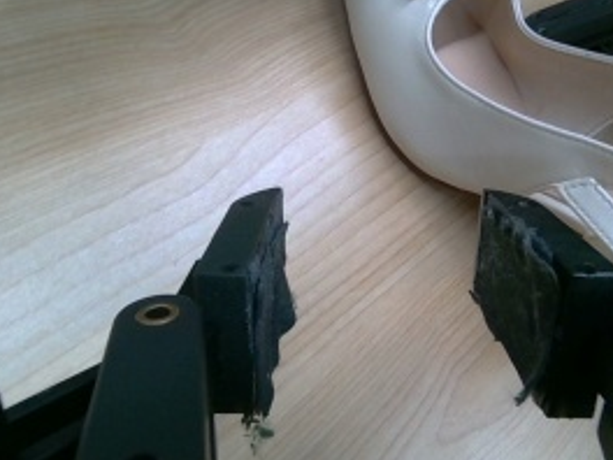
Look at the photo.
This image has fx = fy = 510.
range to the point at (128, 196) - 16.2 centimetres.
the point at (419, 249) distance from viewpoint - 19.2 centimetres.
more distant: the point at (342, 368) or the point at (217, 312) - The point at (342, 368).
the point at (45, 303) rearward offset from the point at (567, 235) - 6.2 centimetres.
